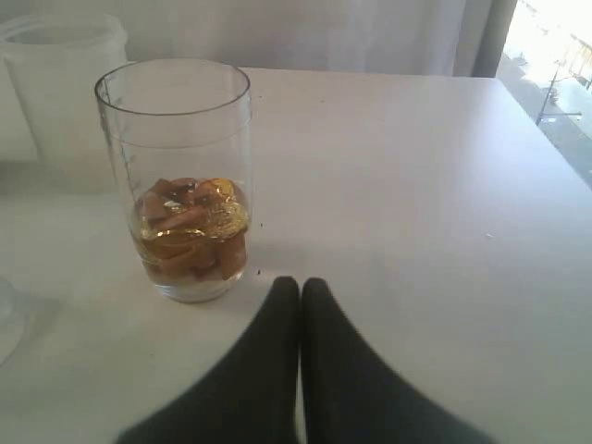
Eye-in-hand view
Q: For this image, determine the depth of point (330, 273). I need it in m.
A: 0.365 m
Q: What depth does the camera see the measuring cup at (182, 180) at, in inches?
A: 10.4 in
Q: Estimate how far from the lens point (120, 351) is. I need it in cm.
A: 30.1 cm
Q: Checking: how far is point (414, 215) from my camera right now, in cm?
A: 43.0 cm
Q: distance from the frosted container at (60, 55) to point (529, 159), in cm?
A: 48.2 cm
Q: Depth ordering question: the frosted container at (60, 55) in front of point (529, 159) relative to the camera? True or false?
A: true
